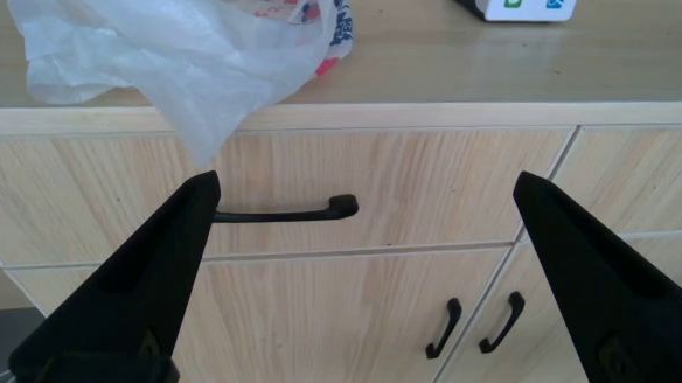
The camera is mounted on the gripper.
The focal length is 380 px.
Q1. camera to the surface at (314,95) distance pls
Tell me briefly.
A1. Estimated at 23.6 cm.

Q2. Is the surface at (602,18) at a shallower depth than the drawers seen at (436,192)? (yes/no)
A2. No.

Q3. In this picture, how far from the camera is the surface at (450,83)? Tell me briefly.
A3. Maybe 26.2 cm.

Q4. depth from camera for the surface at (214,253)
Tell me briefly.
A4. Looks like 30.9 cm.

Q5. How far away does the surface at (44,258) sit from the point where this was shot? Tell me briefly.
A5. Looks like 29.8 cm.

Q6. Give me the range from the camera to the surface at (89,82). Tell me briefly.
A6. Looks like 17.6 cm.

